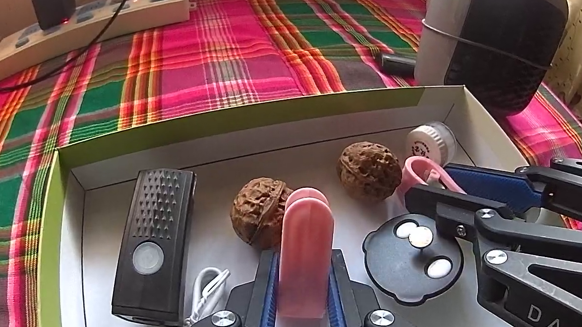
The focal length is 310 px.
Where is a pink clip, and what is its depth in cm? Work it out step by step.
Position in the image: (307, 230)
Opposite edges: (280, 251), (331, 255)
Span in pixels = sqrt((331 - 280)**2 + (255 - 251)**2) = 51 px
True span ~ 1.8 cm
Depth = focal length * true span / span in pixels = 310 * 1.8 / 51 = 10.9 cm
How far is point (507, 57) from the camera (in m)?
0.167
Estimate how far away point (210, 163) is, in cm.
15.6
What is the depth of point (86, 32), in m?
0.219
